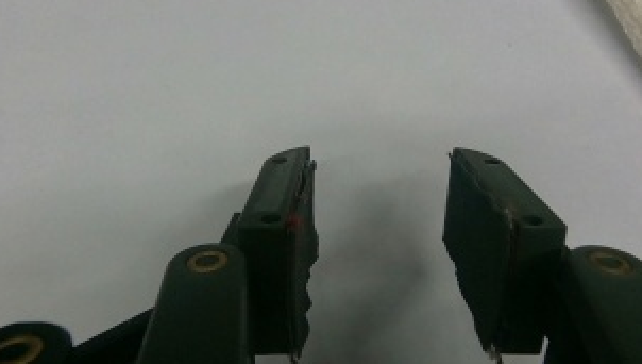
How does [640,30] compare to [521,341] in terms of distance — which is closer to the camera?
[521,341]

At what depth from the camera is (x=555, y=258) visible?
7.2cm

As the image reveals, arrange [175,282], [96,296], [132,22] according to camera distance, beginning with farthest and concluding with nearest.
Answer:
[132,22]
[96,296]
[175,282]

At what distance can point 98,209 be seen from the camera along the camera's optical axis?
5.32 inches

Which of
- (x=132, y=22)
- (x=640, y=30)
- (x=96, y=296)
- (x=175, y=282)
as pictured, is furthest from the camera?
(x=132, y=22)

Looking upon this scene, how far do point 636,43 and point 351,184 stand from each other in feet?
0.348

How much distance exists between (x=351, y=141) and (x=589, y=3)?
0.104 meters

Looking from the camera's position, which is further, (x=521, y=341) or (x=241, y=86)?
(x=241, y=86)

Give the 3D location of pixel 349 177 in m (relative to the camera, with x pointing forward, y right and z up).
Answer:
(0.136, 0.009, 0.001)

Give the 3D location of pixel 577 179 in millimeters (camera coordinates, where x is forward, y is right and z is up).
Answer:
(132, 75, 1)

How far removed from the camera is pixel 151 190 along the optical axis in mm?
137

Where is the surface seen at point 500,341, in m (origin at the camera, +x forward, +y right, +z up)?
(0.077, 0.030, -0.027)

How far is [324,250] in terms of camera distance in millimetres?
127

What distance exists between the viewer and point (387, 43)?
0.157 meters

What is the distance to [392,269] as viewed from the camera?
12.4 cm

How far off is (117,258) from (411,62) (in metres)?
0.108

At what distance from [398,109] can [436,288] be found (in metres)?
0.057

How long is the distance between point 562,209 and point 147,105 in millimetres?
130

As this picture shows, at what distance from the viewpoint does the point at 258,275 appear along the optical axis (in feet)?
0.246

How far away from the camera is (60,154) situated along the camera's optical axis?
0.470 feet

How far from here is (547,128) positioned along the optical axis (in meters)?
0.140

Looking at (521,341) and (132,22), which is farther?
(132,22)
